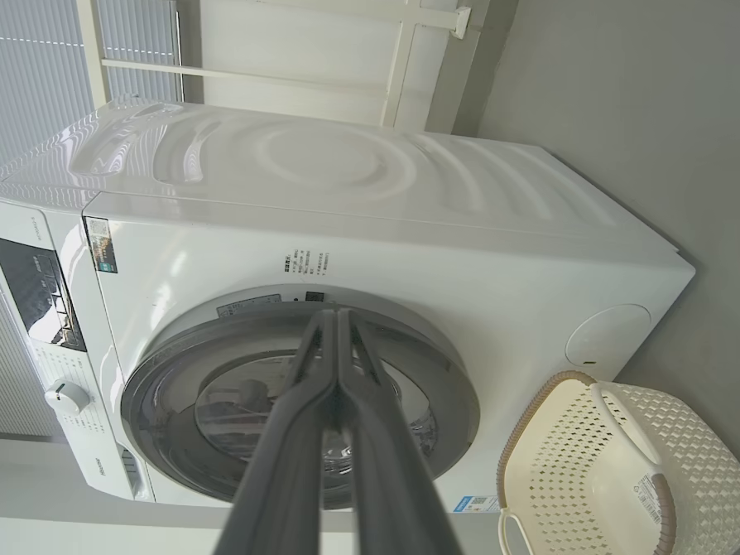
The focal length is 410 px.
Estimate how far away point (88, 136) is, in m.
0.568
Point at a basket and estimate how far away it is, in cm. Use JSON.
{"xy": [697, 456], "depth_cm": 39.9}
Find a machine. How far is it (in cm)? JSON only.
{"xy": [374, 232], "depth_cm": 44.4}
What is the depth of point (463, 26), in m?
1.081
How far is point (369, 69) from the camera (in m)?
1.228
